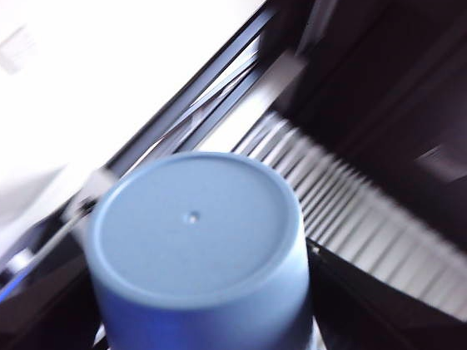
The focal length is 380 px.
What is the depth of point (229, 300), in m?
0.082
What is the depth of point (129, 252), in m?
0.092
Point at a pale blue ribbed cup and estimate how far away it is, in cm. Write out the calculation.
Position in the image: (196, 248)
Edge pixels: (92, 279), (306, 258)
Span in the image = sqrt((306 - 92)**2 + (279 - 258)**2) = 215 px
True span ~ 5.3 cm
Depth = focal length * true span / span in the image = 380 * 5.3 / 215 = 9.4 cm
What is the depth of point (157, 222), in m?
0.097
